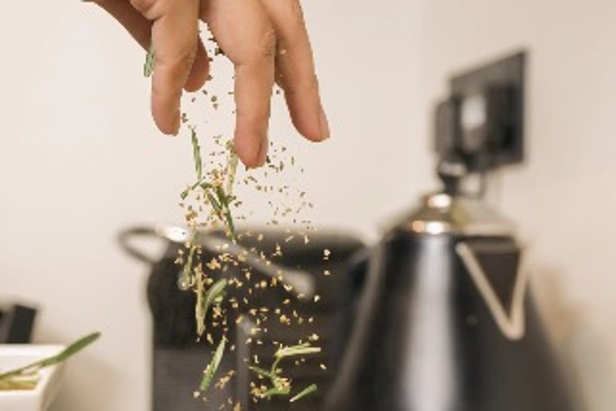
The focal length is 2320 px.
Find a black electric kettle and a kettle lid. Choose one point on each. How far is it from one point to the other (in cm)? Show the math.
Black electric kettle: at (453, 386), depth ≈ 136.2 cm
Kettle lid: at (453, 217), depth ≈ 141.3 cm
Difference in the image plane ≈ 10.2 cm
Depth difference = 141.3 - 136.2 = 5.1 cm
Straight-line distance = √(difference in the image plane² + depth difference²) = √(10.2² + 5.1²) = 11.4 cm
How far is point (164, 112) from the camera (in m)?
1.027
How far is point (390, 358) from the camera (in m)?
1.387
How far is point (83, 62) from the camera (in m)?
1.758
